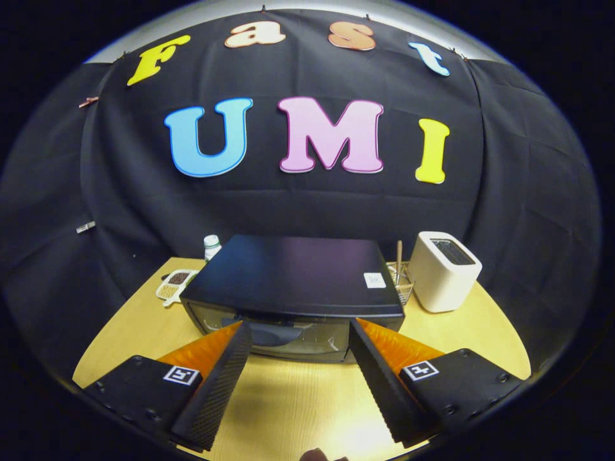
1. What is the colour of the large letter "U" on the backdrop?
The letter "U" is blue.
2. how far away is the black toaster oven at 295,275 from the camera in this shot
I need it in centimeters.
32
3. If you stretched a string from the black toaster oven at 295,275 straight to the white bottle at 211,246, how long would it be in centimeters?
29
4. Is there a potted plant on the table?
No, there is not.
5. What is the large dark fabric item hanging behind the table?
A black cloth backdrop.
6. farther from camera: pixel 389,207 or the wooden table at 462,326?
pixel 389,207
